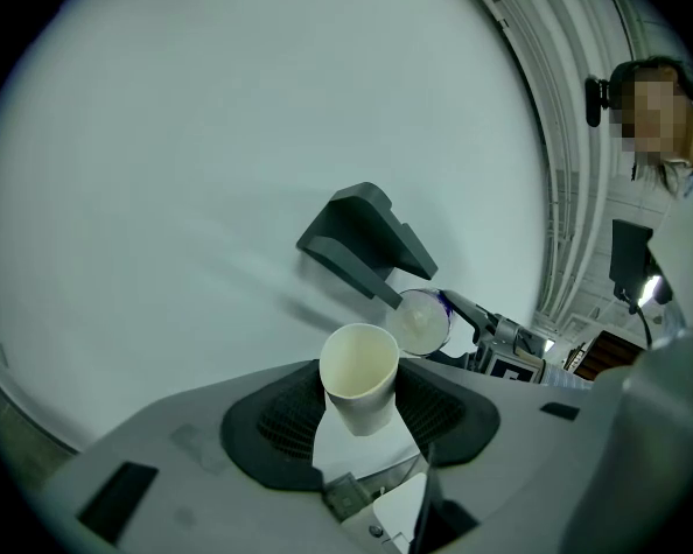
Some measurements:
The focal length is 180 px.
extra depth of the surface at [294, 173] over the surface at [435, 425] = 140 mm
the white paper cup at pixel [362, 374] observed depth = 121 mm
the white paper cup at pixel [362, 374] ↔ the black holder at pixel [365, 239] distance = 203 mm
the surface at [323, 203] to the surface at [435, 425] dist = 253 mm
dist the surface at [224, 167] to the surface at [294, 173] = 87 mm
